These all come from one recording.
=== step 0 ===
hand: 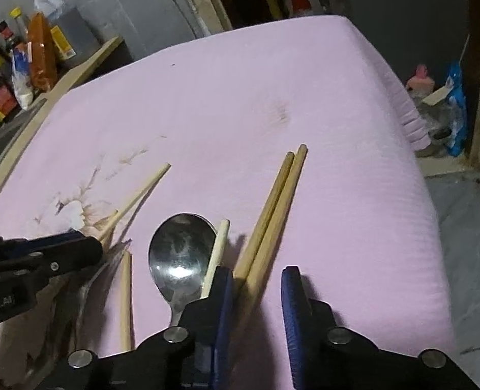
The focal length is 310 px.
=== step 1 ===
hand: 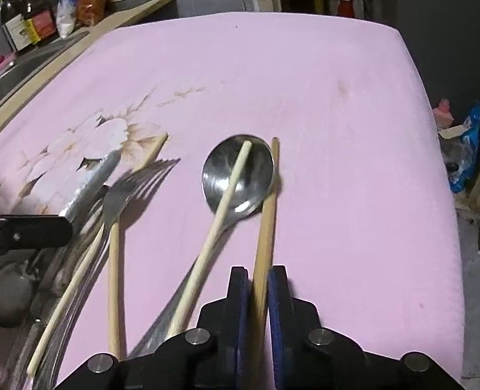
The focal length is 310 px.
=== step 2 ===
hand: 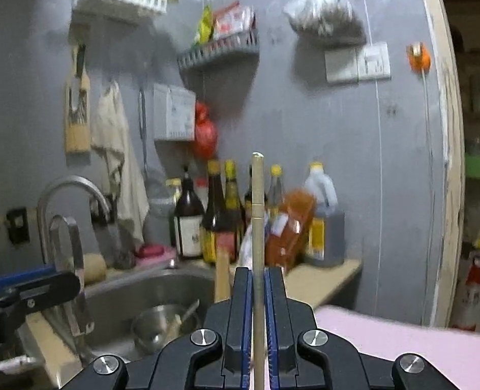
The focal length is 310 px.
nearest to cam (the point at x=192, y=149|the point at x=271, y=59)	The point at x=271, y=59.
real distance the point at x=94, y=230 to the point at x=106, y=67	443 mm.
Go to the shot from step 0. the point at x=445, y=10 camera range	770 mm.
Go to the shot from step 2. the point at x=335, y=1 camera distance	633 mm.
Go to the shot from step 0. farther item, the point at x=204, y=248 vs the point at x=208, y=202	The point at x=208, y=202.
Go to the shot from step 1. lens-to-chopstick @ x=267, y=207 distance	160 mm.
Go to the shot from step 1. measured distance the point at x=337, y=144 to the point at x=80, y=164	193 mm.
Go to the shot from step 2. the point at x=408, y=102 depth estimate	641 mm.
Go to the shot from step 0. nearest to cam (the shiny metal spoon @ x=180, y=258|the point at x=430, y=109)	The shiny metal spoon @ x=180, y=258.
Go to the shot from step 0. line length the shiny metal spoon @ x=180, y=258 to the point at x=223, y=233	24 mm.
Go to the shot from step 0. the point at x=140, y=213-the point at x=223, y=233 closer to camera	The point at x=223, y=233.
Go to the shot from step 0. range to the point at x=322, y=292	124 mm.
